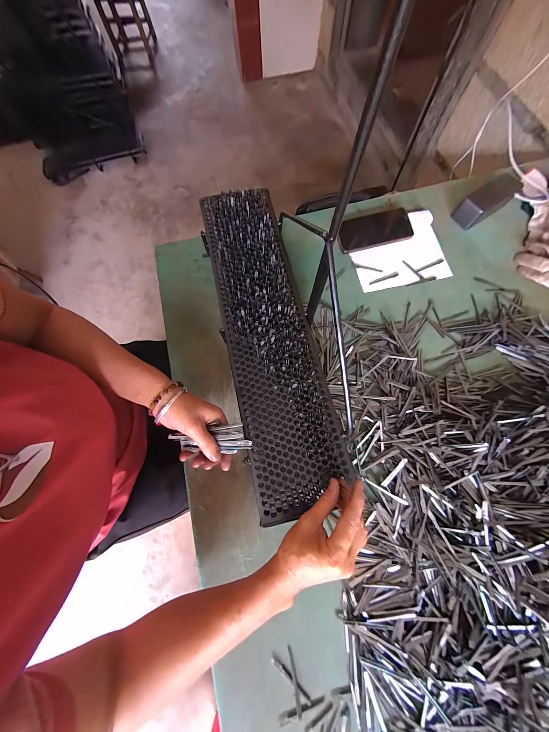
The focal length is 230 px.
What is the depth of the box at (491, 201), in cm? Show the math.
Edges: (454, 221), (518, 179)
Actual size ~ 17.2 cm
Size in pixels = sqrt((518 - 454)**2 + (221 - 179)**2) = 77 px
Distance from the camera = focal length * actual size / size in pixels = 230 * 17.2 / 77 = 51.4 cm
